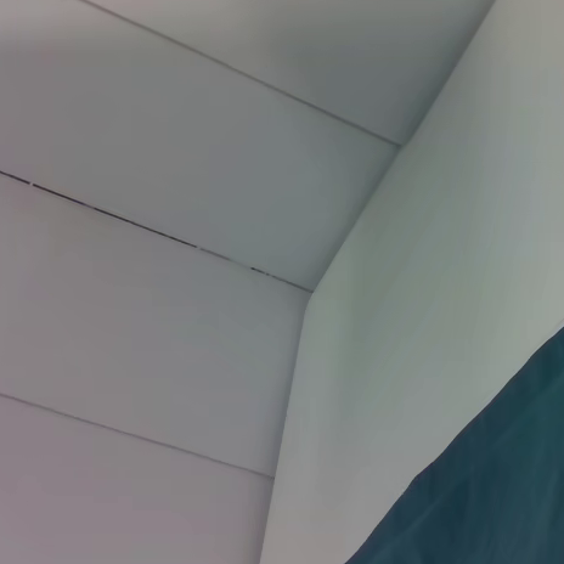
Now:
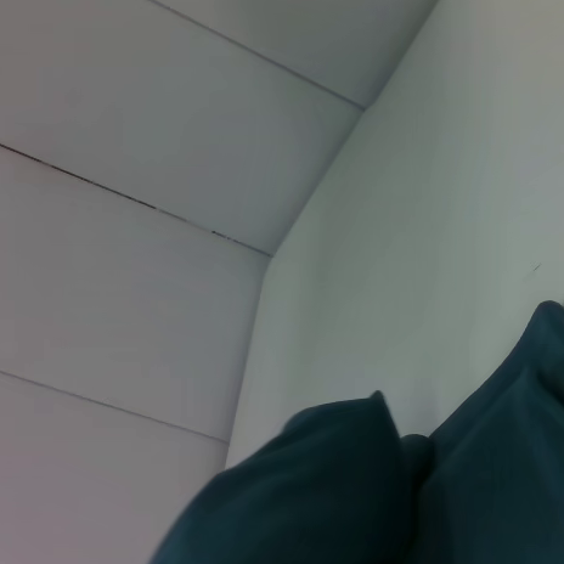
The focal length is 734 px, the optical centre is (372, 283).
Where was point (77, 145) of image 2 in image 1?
[123, 188]
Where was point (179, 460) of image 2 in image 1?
[223, 495]
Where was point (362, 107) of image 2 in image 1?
[399, 144]
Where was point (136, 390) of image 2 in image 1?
[181, 426]
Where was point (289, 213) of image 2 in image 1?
[327, 248]
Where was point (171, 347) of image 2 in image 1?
[214, 382]
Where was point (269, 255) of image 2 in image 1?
[309, 291]
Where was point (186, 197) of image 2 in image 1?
[227, 235]
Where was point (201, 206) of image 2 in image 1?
[241, 243]
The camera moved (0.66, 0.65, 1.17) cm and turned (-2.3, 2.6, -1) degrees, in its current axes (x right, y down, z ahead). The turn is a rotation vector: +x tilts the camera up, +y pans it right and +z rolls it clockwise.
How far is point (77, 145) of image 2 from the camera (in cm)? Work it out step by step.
Same point in image 1: (123, 188)
Lens distortion: small
Corrected for the turn = (123, 188) rotated by (2.3, -2.6, 1) degrees = (86, 151)
Parallax in x = 86 - 77 = 9 px, too small to triangulate
Depth ≈ 116.2 cm
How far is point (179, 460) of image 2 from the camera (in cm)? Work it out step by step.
Same point in image 1: (223, 495)
Lens distortion: small
Corrected for the turn = (223, 495) rotated by (2.3, -2.6, 1) degrees = (186, 463)
Parallax in x = 186 - 179 = 7 px, too small to triangulate
Depth ≈ 105.4 cm
